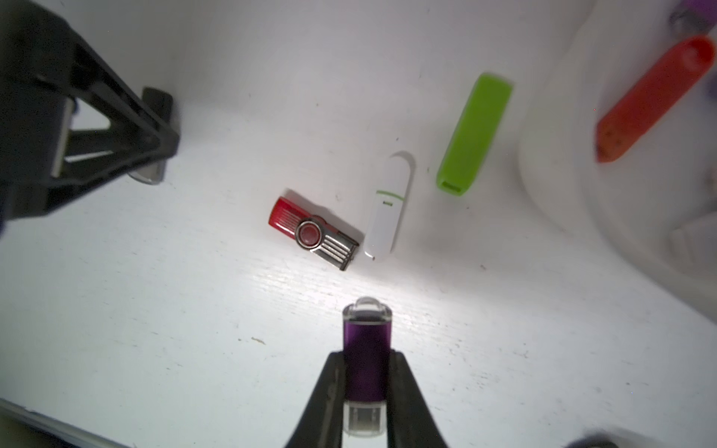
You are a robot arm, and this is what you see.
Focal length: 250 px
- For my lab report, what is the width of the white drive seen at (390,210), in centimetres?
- 1.7 centimetres.
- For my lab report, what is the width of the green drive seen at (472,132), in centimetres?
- 2.0 centimetres.
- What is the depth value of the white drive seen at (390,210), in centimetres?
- 14.3 centimetres.
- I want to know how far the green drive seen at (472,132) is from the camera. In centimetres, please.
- 13.2 centimetres.
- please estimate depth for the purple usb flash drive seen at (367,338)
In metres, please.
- 0.085 metres.
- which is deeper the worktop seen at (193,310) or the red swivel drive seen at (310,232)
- The worktop.
